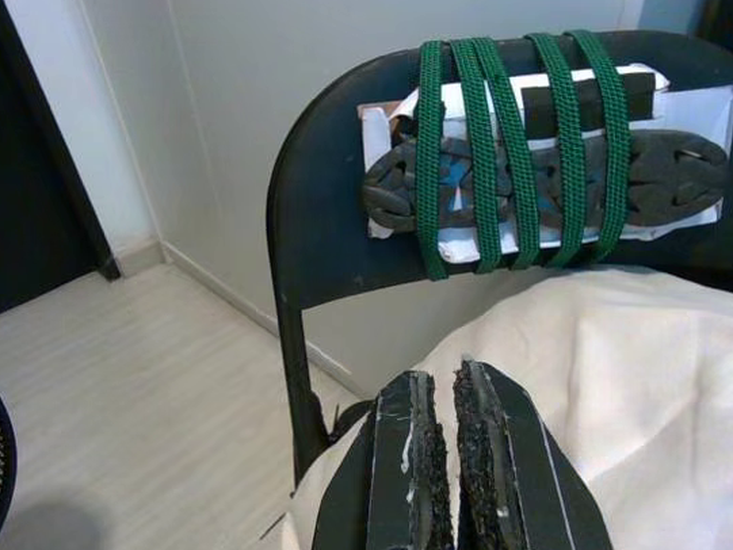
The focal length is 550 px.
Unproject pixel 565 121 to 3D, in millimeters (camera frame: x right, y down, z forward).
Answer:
(141, -109, 396)

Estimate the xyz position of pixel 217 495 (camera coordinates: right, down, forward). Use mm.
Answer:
(-261, 387, 960)

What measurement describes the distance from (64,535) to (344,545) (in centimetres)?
107.3

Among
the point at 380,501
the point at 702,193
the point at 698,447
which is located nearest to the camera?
the point at 380,501

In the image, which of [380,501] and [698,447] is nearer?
[380,501]

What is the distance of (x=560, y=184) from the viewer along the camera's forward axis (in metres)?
0.40

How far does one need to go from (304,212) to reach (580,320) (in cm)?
22.0

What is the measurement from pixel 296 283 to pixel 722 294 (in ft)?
1.02

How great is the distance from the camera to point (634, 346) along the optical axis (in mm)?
335

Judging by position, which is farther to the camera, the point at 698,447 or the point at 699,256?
the point at 699,256

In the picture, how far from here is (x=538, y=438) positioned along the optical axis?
8.1cm

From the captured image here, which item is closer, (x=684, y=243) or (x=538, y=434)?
(x=538, y=434)

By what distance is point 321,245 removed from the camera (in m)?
0.45

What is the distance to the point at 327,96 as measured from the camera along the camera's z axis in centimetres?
43.0

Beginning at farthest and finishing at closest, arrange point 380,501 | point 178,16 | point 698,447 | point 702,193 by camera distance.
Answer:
1. point 178,16
2. point 702,193
3. point 698,447
4. point 380,501

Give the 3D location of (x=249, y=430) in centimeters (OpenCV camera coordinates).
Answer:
(-22.3, 29.8, 105.6)

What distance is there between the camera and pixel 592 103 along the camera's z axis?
397mm

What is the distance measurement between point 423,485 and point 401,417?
0.047 ft

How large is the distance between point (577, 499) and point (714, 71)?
1.491 feet

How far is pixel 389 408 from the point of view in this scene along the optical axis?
89 millimetres

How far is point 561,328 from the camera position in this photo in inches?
15.24

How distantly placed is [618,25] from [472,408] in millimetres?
468

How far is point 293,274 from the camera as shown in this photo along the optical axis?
1.485 feet
